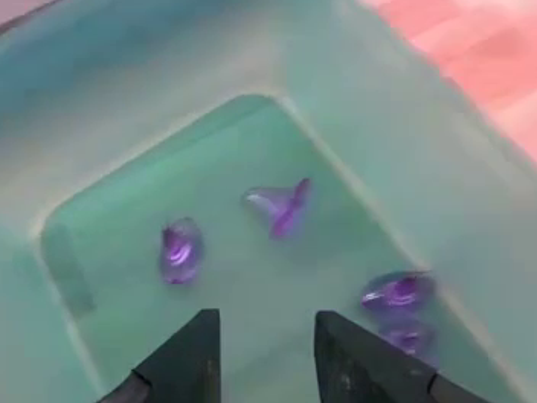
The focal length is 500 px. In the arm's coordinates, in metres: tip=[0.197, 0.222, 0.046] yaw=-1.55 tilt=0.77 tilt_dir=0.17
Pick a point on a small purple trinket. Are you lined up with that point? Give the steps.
Small purple trinket: pixel (278, 202)
Where the gripper would land if it went straight down: (280, 369)
Gap right in the picture: about 0.001 m
Gap up in the picture: about 0.057 m
Picture right, in the arm's axes = (cos(yaw), sin(yaw)) = (cos(-1.55), sin(-1.55)) = (0.021, -1.000)
Picture up, in the arm's axes = (-sin(yaw), cos(yaw)) = (1.000, 0.021)
Move = gap right * picture right + gap up * picture up = 0.001 * (0.021, -1.000) + 0.057 * (1.000, 0.021) = (0.057, 0.000) m
Target = tip + move = (0.197, 0.222) + (0.057, 0.000) = (0.254, 0.222) m
Length of the move = sqrt(0.057^2 + 0.000^2) = 0.057 m
Lined up (within 0.02 m)? 0.057 >= 0.02, so no
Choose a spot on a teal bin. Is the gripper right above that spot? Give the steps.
Teal bin: pixel (205, 81)
Where the gripper would land if it went straight down: (280, 369)
Gap right in the picture: about -0.024 m
Gap up in the picture: about 0.109 m
Picture right, in the arm's axes = (cos(yaw), sin(yaw)) = (cos(-1.55), sin(-1.55)) = (0.021, -1.000)
Picture up, in the arm's axes = (-sin(yaw), cos(yaw)) = (1.000, 0.021)
Move = gap right * picture right + gap up * picture up = -0.024 * (0.021, -1.000) + 0.109 * (1.000, 0.021) = (0.108, 0.026) m
Target = tip + move = (0.197, 0.222) + (0.108, 0.026) = (0.305, 0.248) m
Length of the move = sqrt(0.108^2 + 0.026^2) = 0.111 m
Lined up (within 0.02 m)? 0.111 >= 0.02, so no
